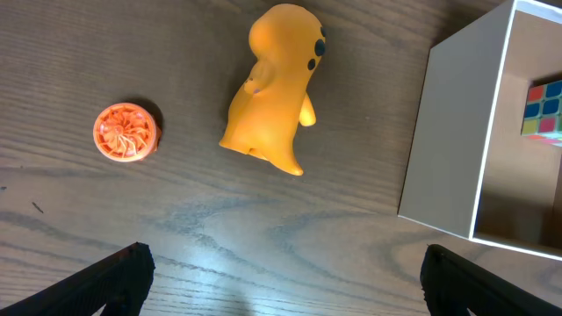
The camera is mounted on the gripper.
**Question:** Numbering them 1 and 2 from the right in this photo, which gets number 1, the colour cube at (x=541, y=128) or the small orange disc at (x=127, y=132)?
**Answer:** the colour cube

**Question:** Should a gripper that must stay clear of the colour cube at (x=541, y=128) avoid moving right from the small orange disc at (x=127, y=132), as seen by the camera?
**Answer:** yes

